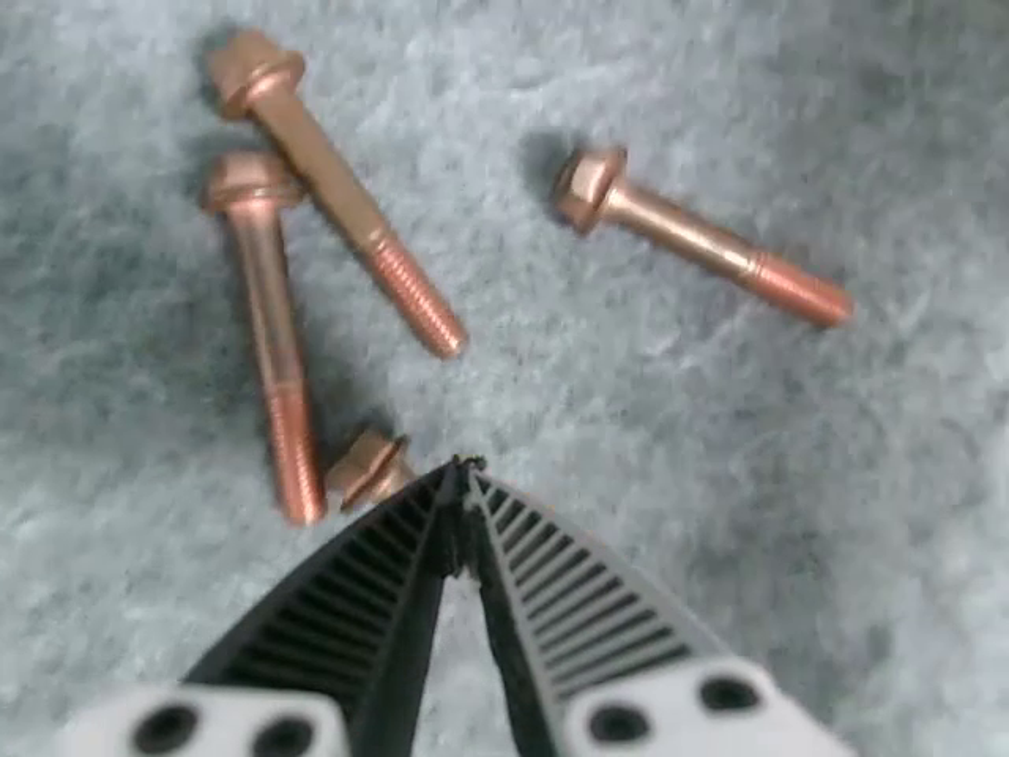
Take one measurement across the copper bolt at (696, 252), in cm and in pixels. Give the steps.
True span ≈ 6.2 cm
Edges: (564, 167), (785, 310)
Apparent span = √((785 − 564)² + (310 − 167)²) = 263 px
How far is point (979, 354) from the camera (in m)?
0.18
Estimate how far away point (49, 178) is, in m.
0.14
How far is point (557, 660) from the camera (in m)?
0.08
